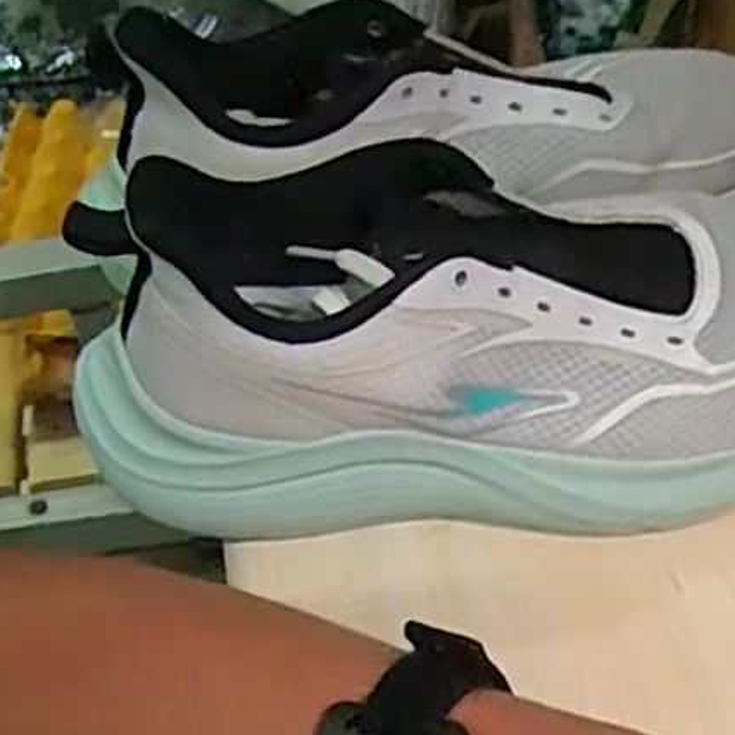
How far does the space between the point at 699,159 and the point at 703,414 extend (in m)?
0.114

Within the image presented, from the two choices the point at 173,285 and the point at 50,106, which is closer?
the point at 173,285

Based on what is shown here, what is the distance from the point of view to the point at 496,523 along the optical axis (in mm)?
356

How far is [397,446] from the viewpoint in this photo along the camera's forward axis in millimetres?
332

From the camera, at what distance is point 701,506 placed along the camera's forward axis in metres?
0.353

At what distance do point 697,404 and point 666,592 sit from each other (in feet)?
0.205

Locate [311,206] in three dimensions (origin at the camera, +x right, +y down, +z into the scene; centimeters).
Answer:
(-1.9, -5.3, 34.5)

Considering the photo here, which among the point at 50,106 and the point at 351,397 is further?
the point at 50,106

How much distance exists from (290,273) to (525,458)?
10.3 cm

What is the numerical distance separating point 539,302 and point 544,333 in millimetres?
10

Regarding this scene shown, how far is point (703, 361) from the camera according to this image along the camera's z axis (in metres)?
0.348

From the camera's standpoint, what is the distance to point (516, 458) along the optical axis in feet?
1.107

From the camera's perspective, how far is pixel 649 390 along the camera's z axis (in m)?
0.341

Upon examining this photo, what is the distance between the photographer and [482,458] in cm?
33.6

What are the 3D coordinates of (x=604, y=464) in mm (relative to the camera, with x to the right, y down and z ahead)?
(77, 32, 339)

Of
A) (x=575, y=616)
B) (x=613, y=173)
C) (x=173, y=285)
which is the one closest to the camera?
(x=173, y=285)

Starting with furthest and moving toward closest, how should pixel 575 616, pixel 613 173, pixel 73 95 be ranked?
1. pixel 73 95
2. pixel 613 173
3. pixel 575 616

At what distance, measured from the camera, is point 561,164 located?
15.56 inches

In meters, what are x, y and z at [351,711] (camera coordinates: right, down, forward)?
(-0.004, 0.086, 0.255)

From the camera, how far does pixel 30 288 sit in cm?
57.1

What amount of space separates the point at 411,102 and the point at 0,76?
74.0 cm

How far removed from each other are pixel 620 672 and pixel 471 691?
9.3 centimetres

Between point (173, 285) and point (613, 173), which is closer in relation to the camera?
point (173, 285)
